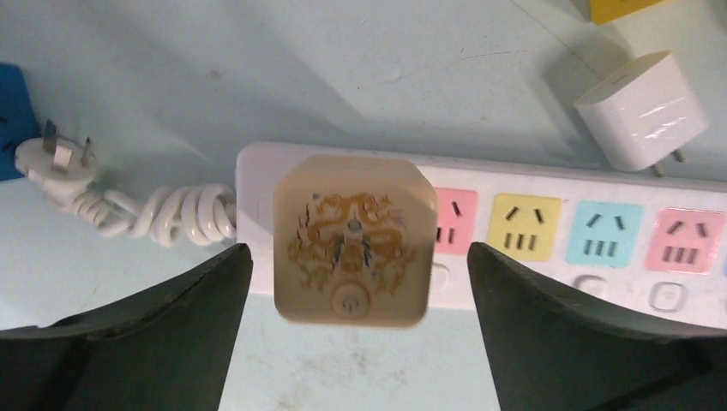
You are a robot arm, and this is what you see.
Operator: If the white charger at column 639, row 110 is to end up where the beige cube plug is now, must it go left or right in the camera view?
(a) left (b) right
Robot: (a) left
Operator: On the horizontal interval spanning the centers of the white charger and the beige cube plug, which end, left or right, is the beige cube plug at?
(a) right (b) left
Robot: (b) left
